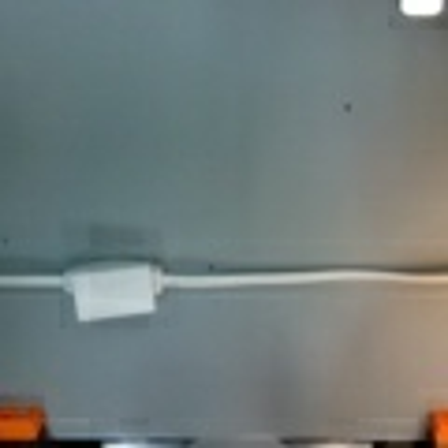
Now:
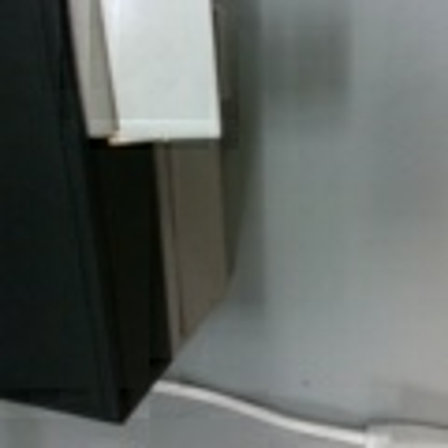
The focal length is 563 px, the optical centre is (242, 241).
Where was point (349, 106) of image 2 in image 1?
out of view
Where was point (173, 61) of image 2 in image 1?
out of view
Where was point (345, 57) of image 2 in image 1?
out of view
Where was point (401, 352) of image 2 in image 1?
[88, 198]
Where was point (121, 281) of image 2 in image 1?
out of view
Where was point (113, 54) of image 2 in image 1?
out of view
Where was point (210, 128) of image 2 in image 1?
out of view
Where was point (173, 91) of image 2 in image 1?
out of view
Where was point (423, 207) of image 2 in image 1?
[82, 56]
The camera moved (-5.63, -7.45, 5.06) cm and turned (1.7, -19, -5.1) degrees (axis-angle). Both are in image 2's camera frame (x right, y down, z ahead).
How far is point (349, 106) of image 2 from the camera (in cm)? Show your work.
In image 1: out of view, so can't triangulate
Depth by eye ≈ 25.9 cm
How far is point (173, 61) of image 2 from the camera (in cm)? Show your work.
In image 1: out of view, so can't triangulate
Depth by eye ≈ 16.1 cm
